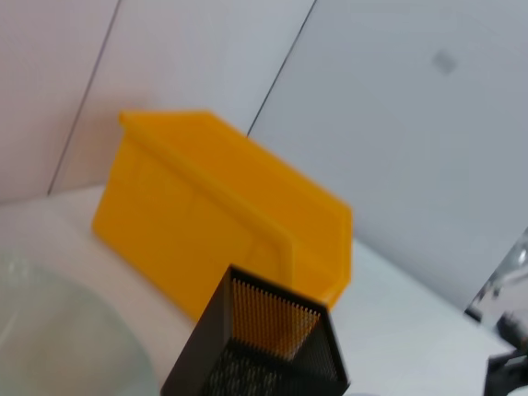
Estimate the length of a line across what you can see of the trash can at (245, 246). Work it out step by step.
Real span ≈ 23.6 cm
Edges: (115, 158), (333, 305)
Span in the image = sqrt((333 - 115)^2 + (305 - 158)^2) = 263 px
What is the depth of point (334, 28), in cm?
79.7
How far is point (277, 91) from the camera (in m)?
0.851
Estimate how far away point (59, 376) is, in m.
0.337
